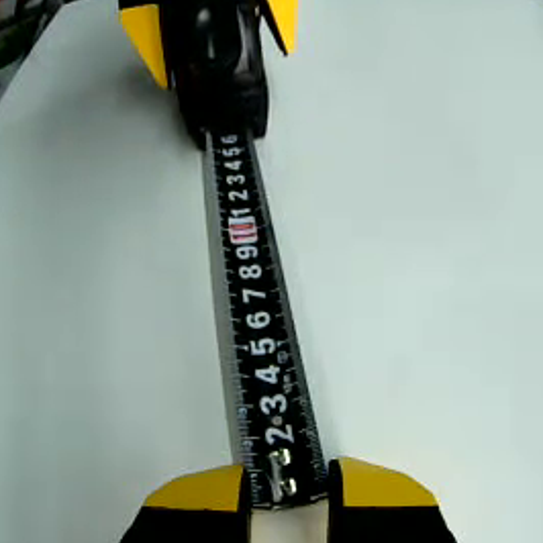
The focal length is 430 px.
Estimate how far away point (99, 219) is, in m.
0.20
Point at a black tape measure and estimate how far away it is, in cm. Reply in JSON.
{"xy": [278, 439], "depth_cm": 11.9}
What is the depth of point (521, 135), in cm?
21.8
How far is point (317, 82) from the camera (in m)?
0.25
